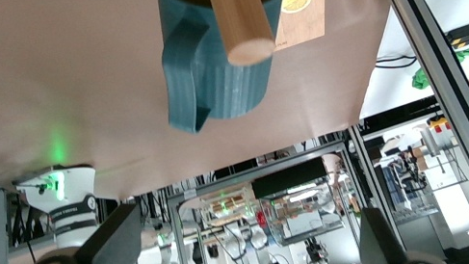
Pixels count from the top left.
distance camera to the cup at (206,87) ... 24 cm
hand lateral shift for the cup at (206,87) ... Left 3 cm
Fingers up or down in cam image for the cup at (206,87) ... Up
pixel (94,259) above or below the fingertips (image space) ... Below
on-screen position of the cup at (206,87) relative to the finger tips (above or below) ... Above
